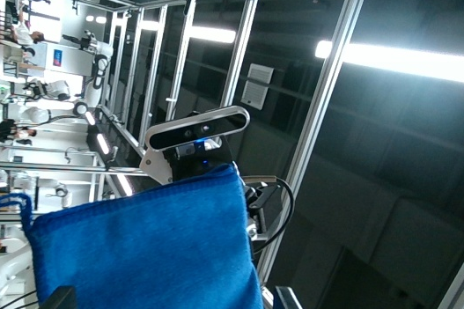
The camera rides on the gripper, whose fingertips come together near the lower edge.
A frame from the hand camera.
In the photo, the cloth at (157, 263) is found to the left of the gripper.
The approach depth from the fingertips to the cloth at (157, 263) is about 3.0cm.
